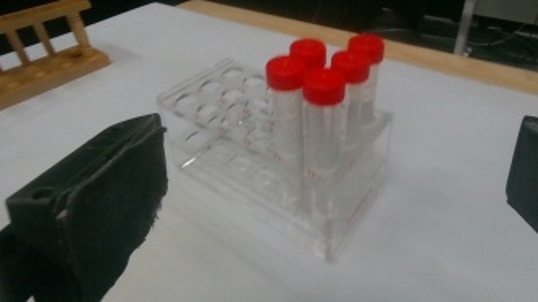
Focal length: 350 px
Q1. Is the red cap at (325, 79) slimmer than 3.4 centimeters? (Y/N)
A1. Y.

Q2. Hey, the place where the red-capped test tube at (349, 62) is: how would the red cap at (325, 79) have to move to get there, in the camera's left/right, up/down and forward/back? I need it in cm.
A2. 1.3 centimeters right / 1.0 centimeters up / 1.4 centimeters forward.

